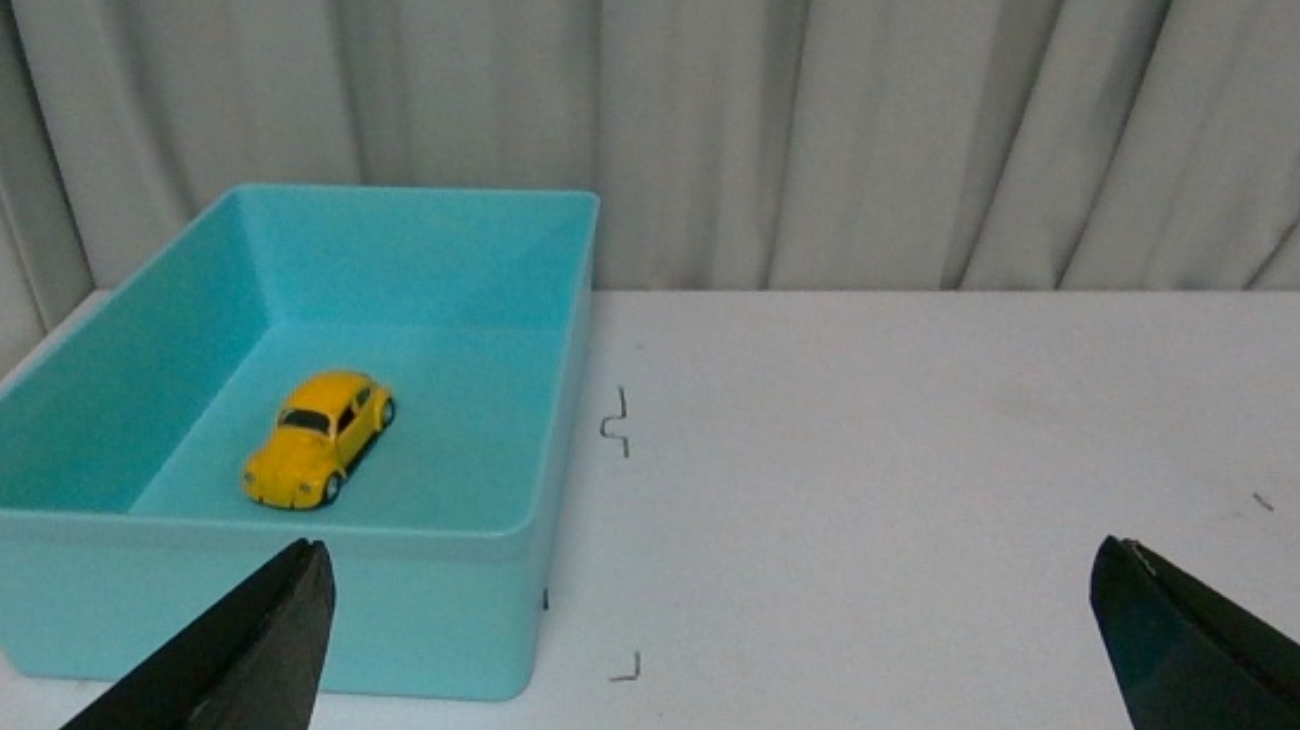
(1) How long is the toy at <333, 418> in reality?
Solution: Roughly 8.4 centimetres at its longest.
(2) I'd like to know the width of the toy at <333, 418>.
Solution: That'd be about 4.6 centimetres.
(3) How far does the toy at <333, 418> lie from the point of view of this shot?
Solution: Depth: 48.0 centimetres.
